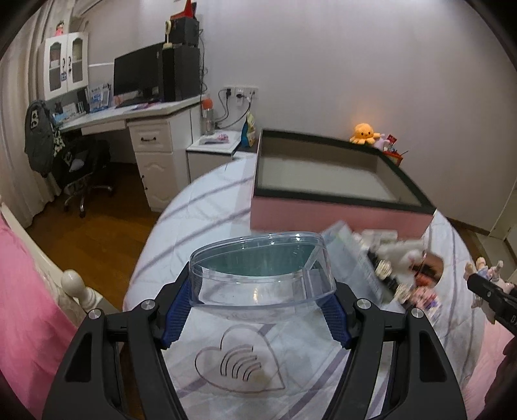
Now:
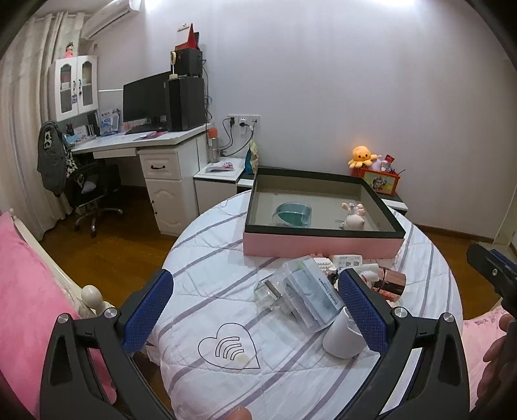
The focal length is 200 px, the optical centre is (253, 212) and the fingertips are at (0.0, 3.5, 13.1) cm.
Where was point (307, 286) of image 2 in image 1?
[343, 266]
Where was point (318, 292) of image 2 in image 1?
[357, 275]
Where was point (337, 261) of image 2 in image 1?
[369, 238]
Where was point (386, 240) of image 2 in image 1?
[417, 215]
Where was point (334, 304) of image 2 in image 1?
[375, 291]
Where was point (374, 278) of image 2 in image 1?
[419, 259]
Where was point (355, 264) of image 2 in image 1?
[390, 242]
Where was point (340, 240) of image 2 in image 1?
[368, 213]
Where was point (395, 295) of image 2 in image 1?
[432, 280]
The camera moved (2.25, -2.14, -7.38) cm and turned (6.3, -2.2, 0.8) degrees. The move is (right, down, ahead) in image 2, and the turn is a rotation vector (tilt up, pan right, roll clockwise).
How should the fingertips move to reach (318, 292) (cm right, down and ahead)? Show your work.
In image 1: (357, 275)
Lens distortion: too large to triangulate
Depth ≈ 20.7 cm
Right of the camera ≈ 7.5 cm
Down from the camera ≈ 9.2 cm
From the fingertips = (right, down, depth) - fingertips = (7.5, 9.2, 20.7) - (0.0, 3.5, 13.1) = (7.5, 5.7, 7.6) cm
If I closed now, would that point be between the fingertips? no
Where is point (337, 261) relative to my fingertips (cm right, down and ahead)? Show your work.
In image 1: (369, 238)
Lens distortion: too large to triangulate
Depth ≈ 25.7 cm
Right of the camera ≈ 11.7 cm
Down from the camera ≈ 6.8 cm
From the fingertips = (right, down, depth) - fingertips = (11.7, 6.8, 25.7) - (0.0, 3.5, 13.1) = (11.7, 3.3, 12.6) cm
If I closed now, would that point be between the fingertips? no
